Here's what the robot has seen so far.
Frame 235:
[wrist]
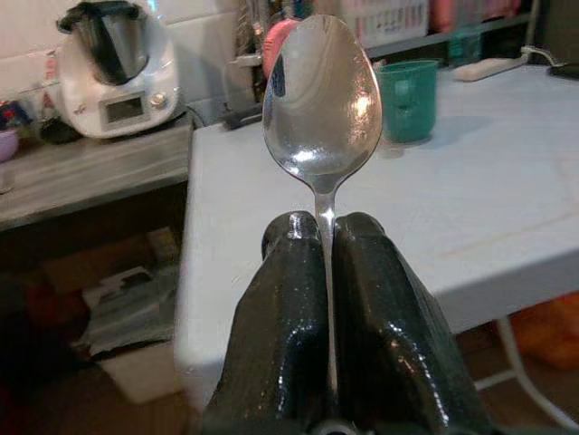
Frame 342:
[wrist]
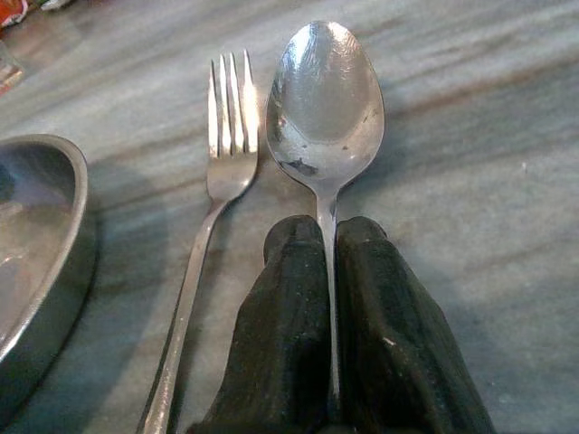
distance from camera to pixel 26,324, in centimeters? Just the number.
9.5
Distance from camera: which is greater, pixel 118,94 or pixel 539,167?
pixel 118,94
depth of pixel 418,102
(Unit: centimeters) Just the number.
13.8
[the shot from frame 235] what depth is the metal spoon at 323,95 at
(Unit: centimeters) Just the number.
11.8
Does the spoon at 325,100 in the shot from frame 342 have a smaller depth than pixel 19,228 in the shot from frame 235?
yep
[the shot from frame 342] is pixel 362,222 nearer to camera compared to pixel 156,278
yep
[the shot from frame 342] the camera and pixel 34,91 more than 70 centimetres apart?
nope
